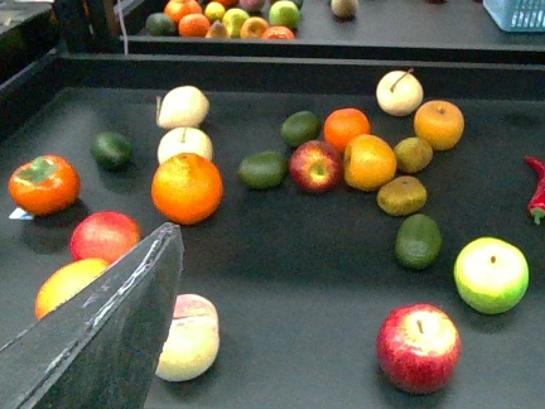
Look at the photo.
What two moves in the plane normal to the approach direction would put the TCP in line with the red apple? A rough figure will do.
65 mm right / 354 mm down.
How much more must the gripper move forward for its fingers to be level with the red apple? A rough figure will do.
About 242 mm.
